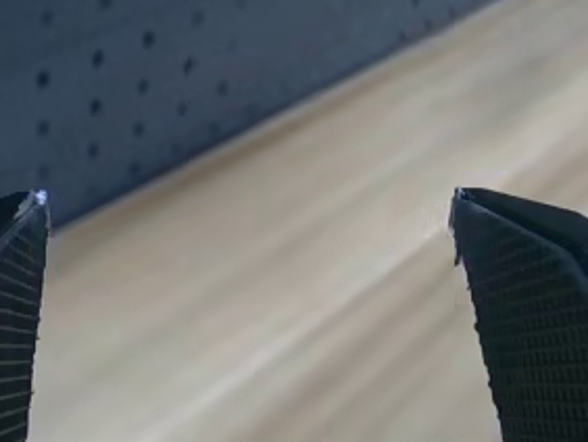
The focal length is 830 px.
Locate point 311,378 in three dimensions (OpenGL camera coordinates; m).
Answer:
(0.006, -0.059, -0.320)

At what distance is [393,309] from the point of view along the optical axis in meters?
0.348

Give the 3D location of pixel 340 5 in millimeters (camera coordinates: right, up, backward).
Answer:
(22, 103, -391)

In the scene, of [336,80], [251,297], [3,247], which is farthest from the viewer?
[336,80]

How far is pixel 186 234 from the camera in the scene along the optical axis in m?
0.351

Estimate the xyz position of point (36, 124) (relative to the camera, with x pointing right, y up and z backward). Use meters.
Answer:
(-0.096, 0.036, -0.296)

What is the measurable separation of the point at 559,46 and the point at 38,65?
1.086 feet

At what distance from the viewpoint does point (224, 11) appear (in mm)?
330

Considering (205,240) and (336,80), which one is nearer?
(205,240)

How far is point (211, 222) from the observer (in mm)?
358

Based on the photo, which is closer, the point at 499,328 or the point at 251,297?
the point at 499,328

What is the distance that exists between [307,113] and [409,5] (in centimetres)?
8.5

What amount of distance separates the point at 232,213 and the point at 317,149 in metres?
0.060

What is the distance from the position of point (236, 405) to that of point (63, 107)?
0.418 ft

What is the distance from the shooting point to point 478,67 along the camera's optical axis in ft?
1.527

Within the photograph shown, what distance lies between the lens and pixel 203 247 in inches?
13.73

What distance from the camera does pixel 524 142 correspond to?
0.433 metres

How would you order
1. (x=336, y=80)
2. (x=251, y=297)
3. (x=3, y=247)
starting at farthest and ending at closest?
(x=336, y=80)
(x=251, y=297)
(x=3, y=247)

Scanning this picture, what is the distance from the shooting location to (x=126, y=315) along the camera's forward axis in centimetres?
32.0

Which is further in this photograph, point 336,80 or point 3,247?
point 336,80

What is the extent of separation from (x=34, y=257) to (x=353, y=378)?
0.783 ft

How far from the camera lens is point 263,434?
0.301 metres

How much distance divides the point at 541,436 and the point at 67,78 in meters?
0.241
